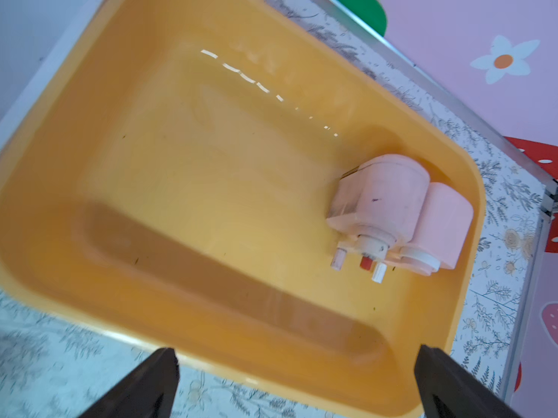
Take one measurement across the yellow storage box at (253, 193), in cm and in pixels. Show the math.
Actual size ≈ 36.0 cm
Edge pixels: (30, 112), (470, 273)
Size in pixels = √((470 − 30)² + (273 − 112)²) = 469 px
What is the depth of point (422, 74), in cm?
35.3
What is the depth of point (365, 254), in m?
0.22
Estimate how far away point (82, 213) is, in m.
0.22
